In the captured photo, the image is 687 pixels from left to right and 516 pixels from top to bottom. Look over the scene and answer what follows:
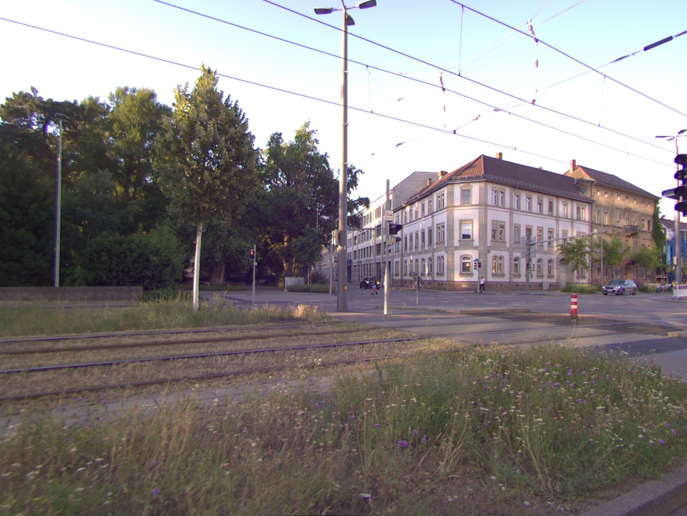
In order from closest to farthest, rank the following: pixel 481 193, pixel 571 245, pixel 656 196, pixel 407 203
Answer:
pixel 481 193 < pixel 571 245 < pixel 407 203 < pixel 656 196

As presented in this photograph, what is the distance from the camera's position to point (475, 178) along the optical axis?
48173mm

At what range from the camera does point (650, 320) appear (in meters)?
13.9

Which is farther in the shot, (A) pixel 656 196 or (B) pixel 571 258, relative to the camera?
(A) pixel 656 196

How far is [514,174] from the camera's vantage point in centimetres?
5434

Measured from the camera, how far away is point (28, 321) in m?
9.00

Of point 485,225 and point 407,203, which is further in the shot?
point 407,203

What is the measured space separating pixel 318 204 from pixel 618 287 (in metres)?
33.8

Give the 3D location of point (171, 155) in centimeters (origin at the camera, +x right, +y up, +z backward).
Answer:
(-506, 288, -1221)

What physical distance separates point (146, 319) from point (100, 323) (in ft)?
3.36

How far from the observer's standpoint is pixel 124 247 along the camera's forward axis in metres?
22.5

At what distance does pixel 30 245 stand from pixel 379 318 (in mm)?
19384

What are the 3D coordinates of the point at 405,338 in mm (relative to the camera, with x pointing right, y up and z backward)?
(1306, -1648, -9066)

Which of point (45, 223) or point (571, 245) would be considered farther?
point (571, 245)

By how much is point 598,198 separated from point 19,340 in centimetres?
7173

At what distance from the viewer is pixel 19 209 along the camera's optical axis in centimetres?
2054

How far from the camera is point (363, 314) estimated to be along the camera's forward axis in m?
13.3

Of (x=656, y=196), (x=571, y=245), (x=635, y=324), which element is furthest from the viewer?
(x=656, y=196)

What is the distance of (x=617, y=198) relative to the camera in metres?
67.2

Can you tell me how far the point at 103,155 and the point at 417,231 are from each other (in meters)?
39.8

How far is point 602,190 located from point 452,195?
30598mm

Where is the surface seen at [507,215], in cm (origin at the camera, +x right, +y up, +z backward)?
(1920, 480, -5074)

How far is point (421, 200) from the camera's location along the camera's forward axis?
58.6 metres
